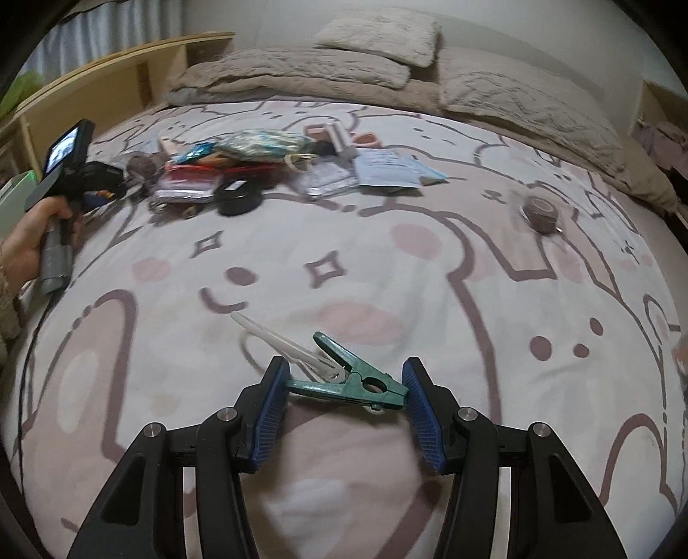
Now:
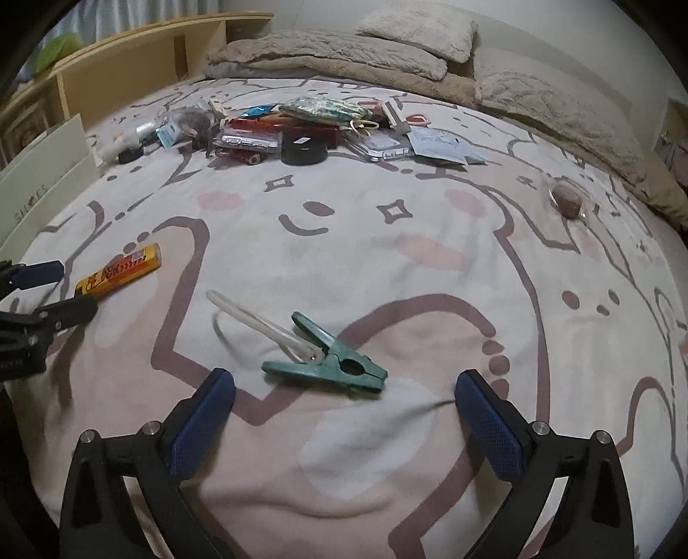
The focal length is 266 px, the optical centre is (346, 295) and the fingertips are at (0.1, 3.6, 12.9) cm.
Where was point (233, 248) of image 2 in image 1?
[155, 332]
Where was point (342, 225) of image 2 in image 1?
[263, 296]
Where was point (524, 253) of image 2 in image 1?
[484, 297]
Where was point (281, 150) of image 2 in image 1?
[215, 199]
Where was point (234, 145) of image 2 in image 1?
[168, 200]
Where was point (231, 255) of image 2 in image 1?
[153, 340]
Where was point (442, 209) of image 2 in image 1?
[383, 256]
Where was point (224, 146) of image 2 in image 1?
[159, 201]
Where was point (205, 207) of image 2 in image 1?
[137, 277]
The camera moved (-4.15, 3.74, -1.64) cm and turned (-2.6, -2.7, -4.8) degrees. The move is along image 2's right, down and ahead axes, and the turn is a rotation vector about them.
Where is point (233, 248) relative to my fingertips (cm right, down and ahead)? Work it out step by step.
In image 1: (155, 332)
Lens distortion: too large to triangulate
Depth by eye ≈ 15.8 cm
Right of the camera ≈ -7.3 cm
Down from the camera ≈ -3.0 cm
From the fingertips = (right, down, depth) − fingertips = (-7.3, -3.0, 15.8) − (0.1, 3.6, 12.9) = (-7.4, -6.6, 2.9) cm
Between the fingers? no
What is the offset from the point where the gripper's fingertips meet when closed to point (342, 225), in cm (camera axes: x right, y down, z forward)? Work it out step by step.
In image 1: (263, 296)
Lens distortion: small
Without the rotation = (263, 296) rotated by (2.6, 2.7, 4.8) degrees = (277, 278)
Shift in x = 277 − 342 = -65 px
Pixels from centre = 277 − 346 = -69 px
Depth = (focal length × move right − pixels from centre × move ahead) / shift = (266 × (-4.15) − (-69) × (-1.64)) / (-65) = (-1103.9 − 113.16) / (-65) = -1217.06 / (-65) = 18.7 cm
Right of the camera = (x − centre x) × depth / focal length = (342 − 346) × 18.7 / 266 = -0.3 cm
Down from the camera = (y − centre y) × depth / focal length = (225 − 295) × 18.7 / 266 = -4.9 cm
From the fingertips = (right, down, depth) − fingertips = (-0.3, -4.9, 18.7) − (0.1, 3.6, 12.9) = (-0.4, -8.5, 5.8) cm
Between the fingers? no
